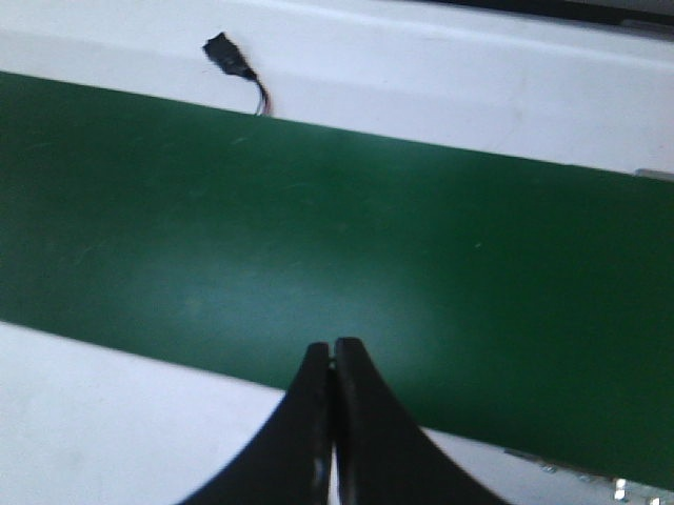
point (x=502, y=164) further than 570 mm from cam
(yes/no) no
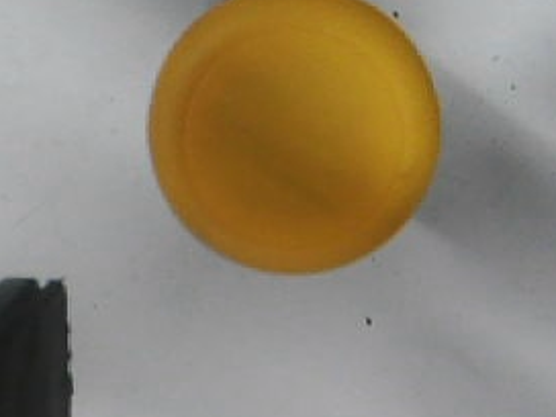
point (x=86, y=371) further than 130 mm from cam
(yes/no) yes
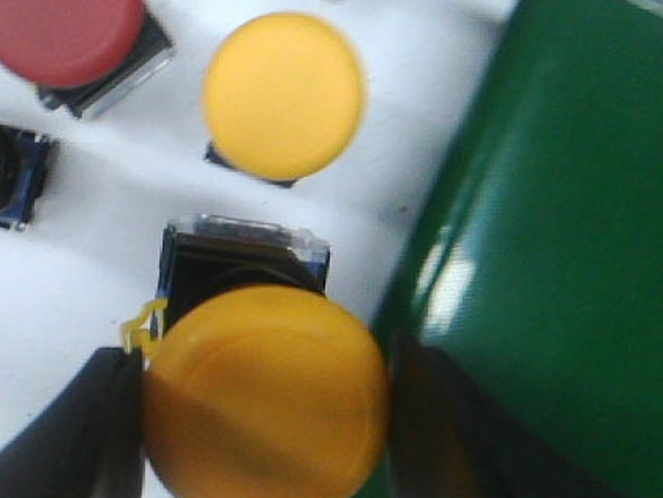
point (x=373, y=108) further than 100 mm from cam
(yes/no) yes
